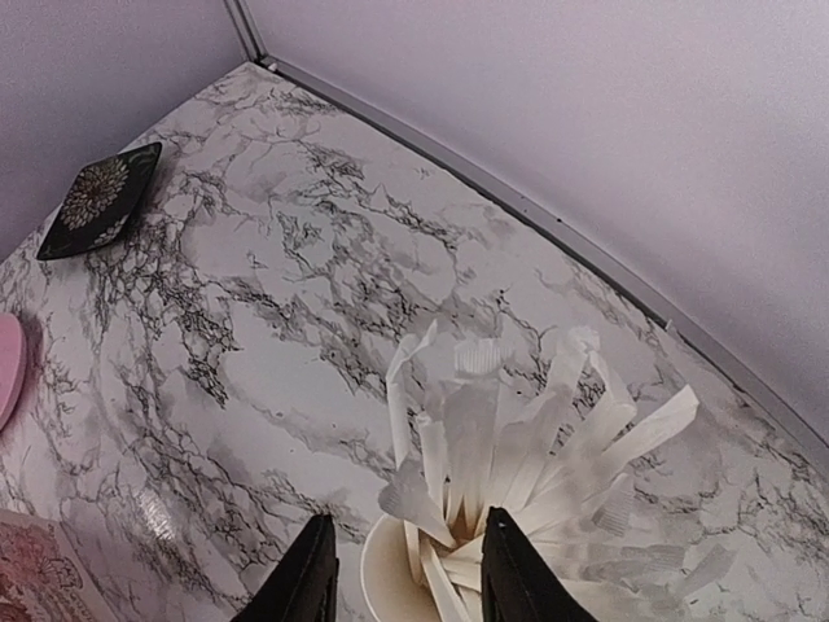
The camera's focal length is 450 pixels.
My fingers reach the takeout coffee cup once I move 5 mm left, 133 mm down and 50 mm forward.
